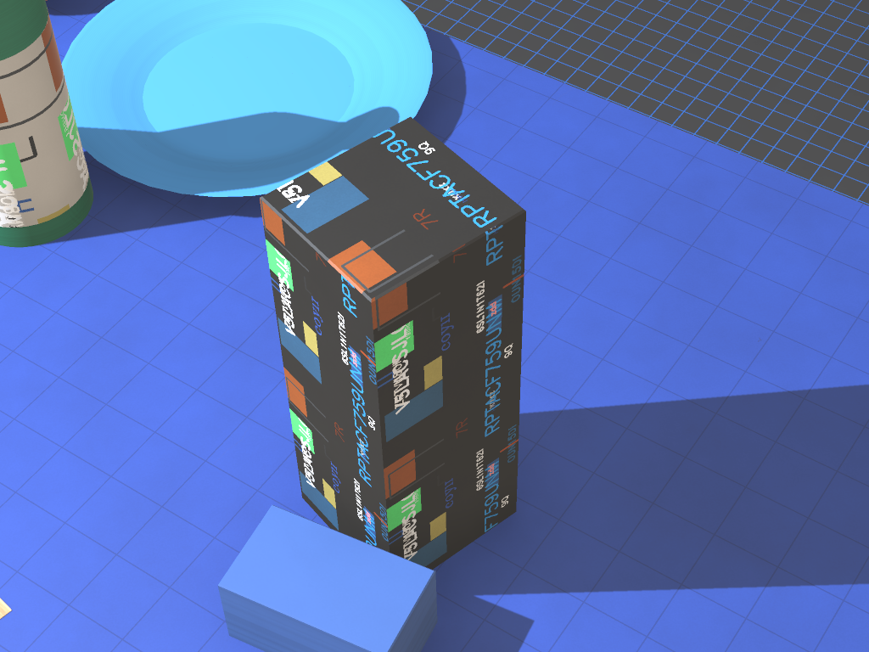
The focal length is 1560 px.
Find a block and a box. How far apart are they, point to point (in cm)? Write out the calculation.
Block: at (325, 592), depth ~ 64.1 cm
Box: at (400, 341), depth ~ 56.9 cm
Difference in the image plane ~ 10.8 cm
Depth difference = 64.1 - 56.9 = 7.2 cm
Straight-line distance = sqrt(difference in the image plane**2 + depth difference**2) = sqrt(10.8**2 + 7.2**2) = 13.0 cm
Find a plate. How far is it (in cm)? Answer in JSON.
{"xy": [241, 87], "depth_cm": 91.3}
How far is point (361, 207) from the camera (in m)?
0.57
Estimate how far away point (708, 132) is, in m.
1.79
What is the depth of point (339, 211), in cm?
57.2
